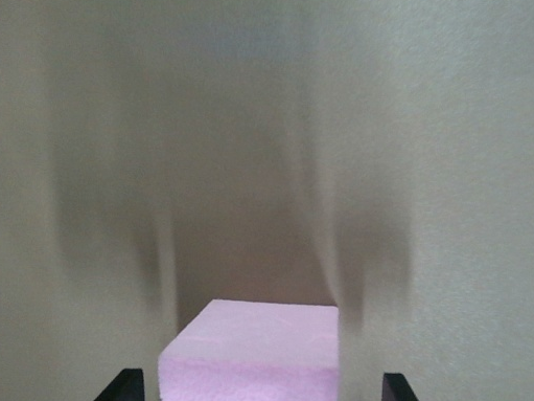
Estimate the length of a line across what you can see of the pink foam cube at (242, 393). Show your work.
True size ≈ 5.5 cm
Endpoints: (160, 393), (335, 393)
Size in pixels = 335 - 160 = 175 px
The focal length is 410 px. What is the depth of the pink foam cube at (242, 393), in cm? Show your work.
Distance = focal length · true size / size in pixels = 410 · 5.5 / 175 = 12.9 cm
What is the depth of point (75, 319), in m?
0.200
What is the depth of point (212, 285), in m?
0.187
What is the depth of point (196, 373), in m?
0.125
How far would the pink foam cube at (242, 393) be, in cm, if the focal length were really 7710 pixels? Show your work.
Distance = focal length · true size / size in pixels = 7710 · 5.5 / 175 = 242.3 cm
